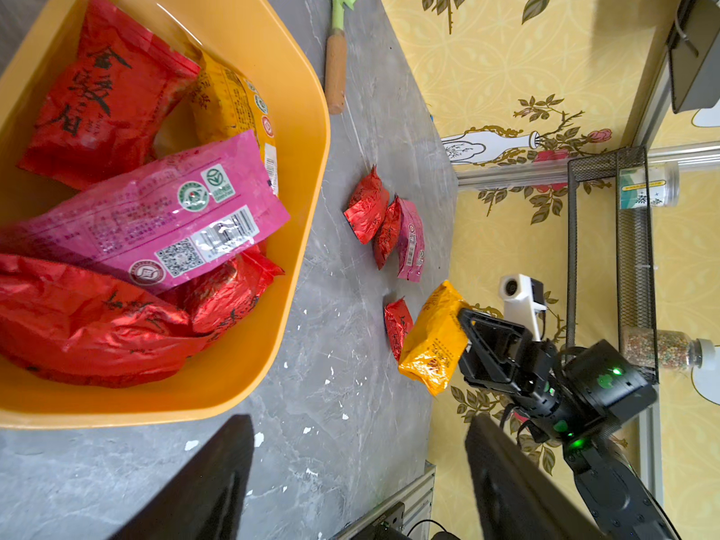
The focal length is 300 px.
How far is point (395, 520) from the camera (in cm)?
53.8
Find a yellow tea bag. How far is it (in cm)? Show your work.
Location: (435, 344)
Edges: (418, 380), (458, 294)
Size in the image = √((458 - 418)² + (380 - 294)²) = 95 px
Real size ≈ 9.9 cm
Distance from the camera = focal length × real size / size in the image = 300 × 9.9 / 95 = 31.3 cm
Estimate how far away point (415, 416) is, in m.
0.63
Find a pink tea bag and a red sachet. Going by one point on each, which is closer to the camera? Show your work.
Pink tea bag: pixel (411, 242), depth ≈ 49.5 cm
Red sachet: pixel (114, 94), depth ≈ 15.2 cm
Comparison: 15.2 < 49.5
Closer to the camera: red sachet
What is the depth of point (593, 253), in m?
0.71
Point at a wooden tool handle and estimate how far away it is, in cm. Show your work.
Location: (336, 46)
Edges: (334, 114), (336, 29)
Size in the image = √((336 - 334)² + (114 - 29)²) = 85 px
Real size ≈ 9.4 cm
Distance from the camera = focal length × real size / size in the image = 300 × 9.4 / 85 = 33.2 cm
